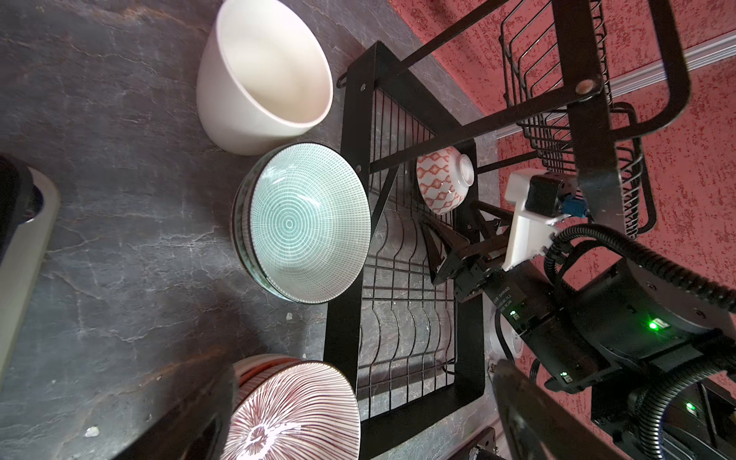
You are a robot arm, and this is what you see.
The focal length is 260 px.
> pointing line of jaws within 32 millimetres of the bowl seen at column 300, row 224
A: Yes
B: No
B
> how far till the fingertips are even with the mug seen at column 264, row 80
A: 95 millimetres
B: 46 millimetres
C: 197 millimetres
C
> If the hand keeps moving straight where it points, how far until the fingertips are level with the bowl seen at column 300, row 224?
A: 327 millimetres
B: 153 millimetres
B
> Based on the hand-eye camera, up or down to aim at the mug seen at column 264, row 80?
A: down
B: up
B
